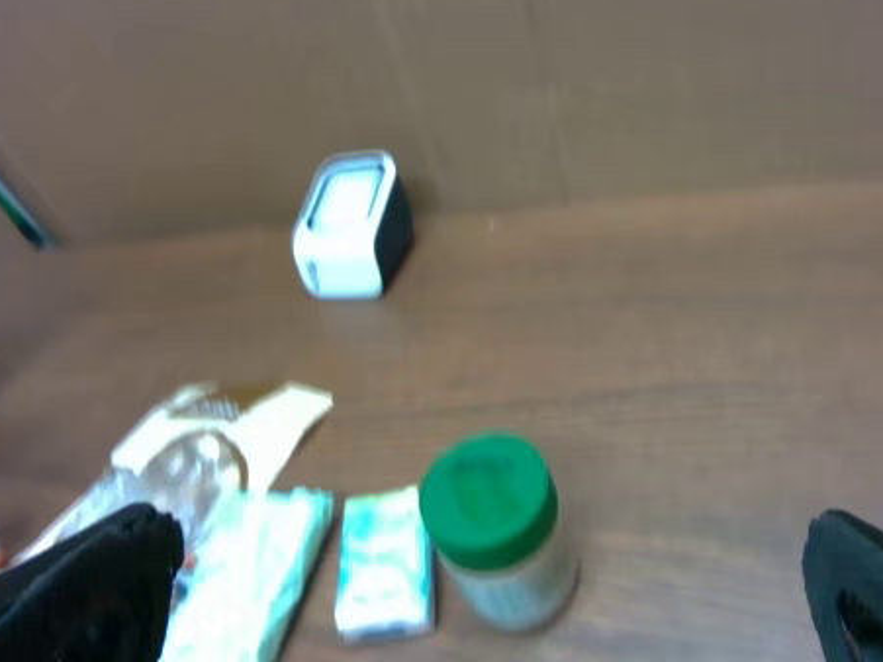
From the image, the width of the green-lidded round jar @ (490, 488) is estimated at 6 centimeters.
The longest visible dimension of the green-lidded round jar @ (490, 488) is 10 centimeters.
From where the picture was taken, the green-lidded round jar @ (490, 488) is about 30 centimeters away.
